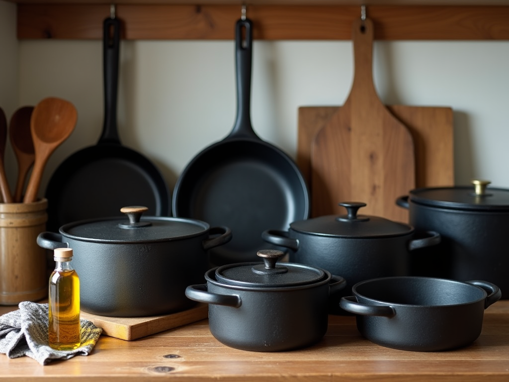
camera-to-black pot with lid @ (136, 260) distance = 137 cm.
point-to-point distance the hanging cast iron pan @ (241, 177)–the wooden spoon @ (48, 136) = 38 cm.
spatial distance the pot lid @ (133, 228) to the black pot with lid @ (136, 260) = 10 cm.
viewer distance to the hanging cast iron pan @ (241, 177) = 176 cm.
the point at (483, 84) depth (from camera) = 178 cm.
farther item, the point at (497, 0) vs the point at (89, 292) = The point at (497, 0).
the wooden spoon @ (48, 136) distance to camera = 160 cm.
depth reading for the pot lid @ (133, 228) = 146 cm.
